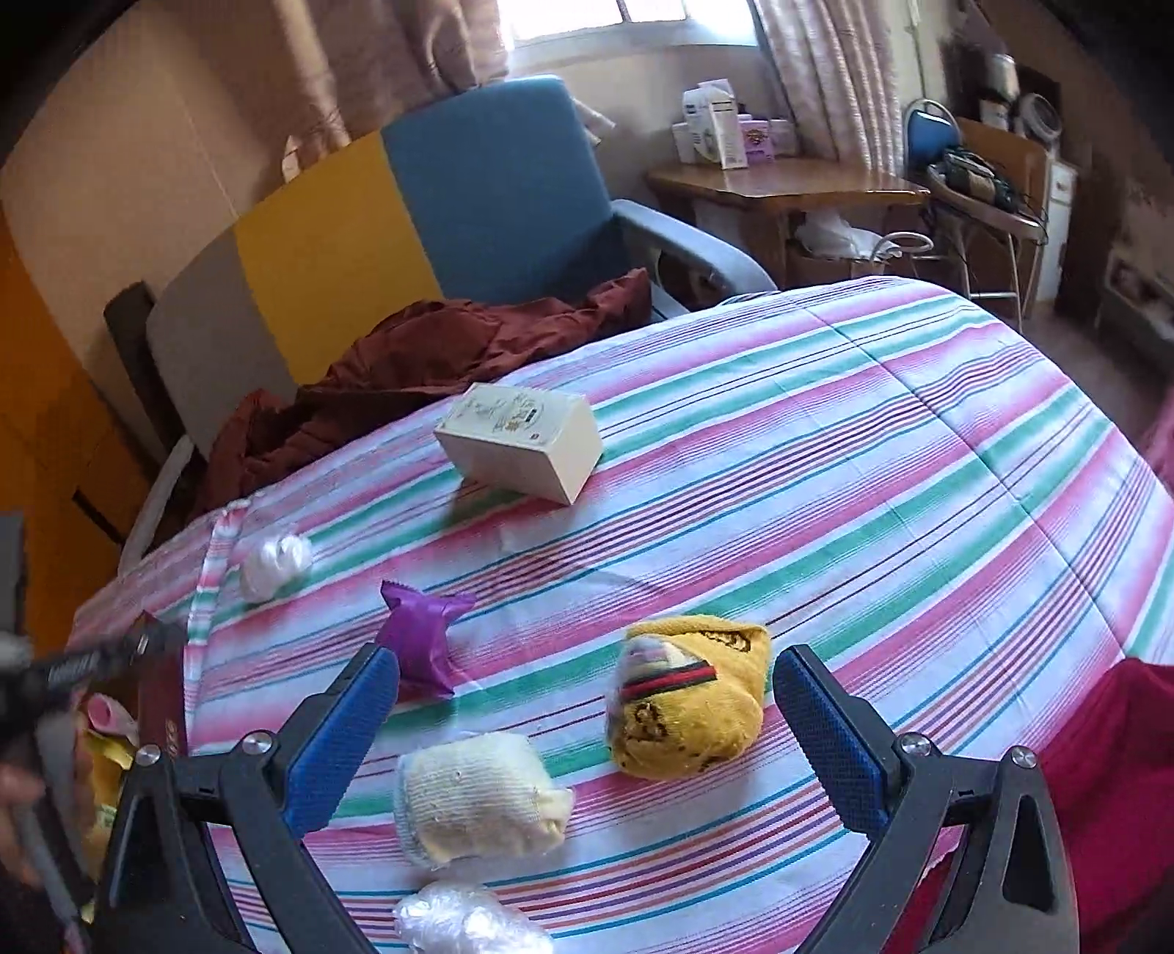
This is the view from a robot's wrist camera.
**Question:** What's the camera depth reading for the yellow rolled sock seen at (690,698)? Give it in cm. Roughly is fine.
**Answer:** 15

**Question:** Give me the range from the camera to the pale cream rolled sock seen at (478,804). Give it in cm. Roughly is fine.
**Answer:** 15

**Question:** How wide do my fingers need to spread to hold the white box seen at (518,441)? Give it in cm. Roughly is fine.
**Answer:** 7

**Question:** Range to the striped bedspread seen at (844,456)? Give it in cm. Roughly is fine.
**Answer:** 26

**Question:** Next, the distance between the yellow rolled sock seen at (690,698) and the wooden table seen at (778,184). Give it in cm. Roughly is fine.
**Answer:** 92

